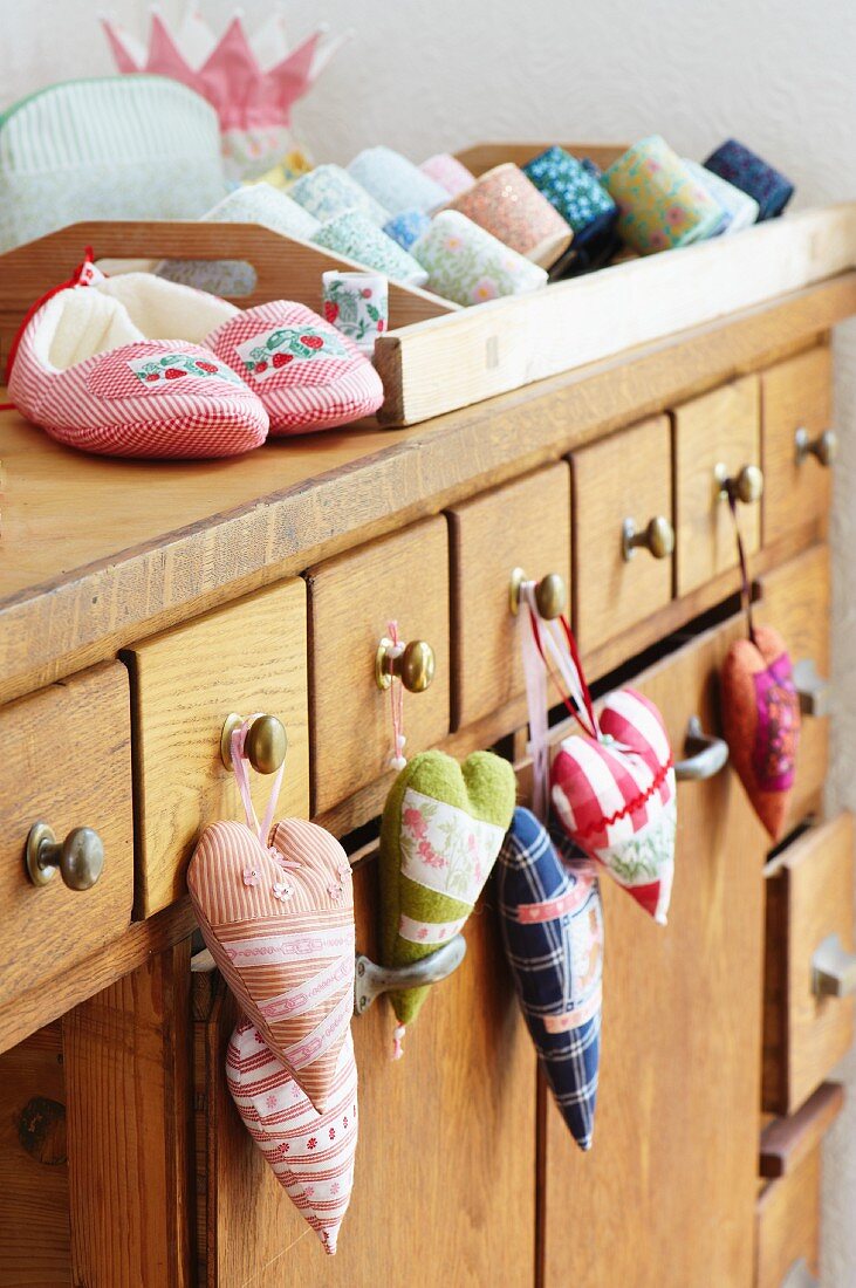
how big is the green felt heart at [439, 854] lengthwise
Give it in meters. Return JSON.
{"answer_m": 0.14}

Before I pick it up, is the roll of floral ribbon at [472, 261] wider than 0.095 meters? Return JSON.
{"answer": false}

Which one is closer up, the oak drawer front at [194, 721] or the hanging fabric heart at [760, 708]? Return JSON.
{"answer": "oak drawer front"}

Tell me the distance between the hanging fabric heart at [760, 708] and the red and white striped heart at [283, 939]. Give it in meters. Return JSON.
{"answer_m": 0.57}

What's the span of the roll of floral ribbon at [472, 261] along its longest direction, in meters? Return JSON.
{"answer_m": 0.08}

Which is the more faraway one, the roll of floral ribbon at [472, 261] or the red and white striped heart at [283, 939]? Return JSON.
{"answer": "roll of floral ribbon"}

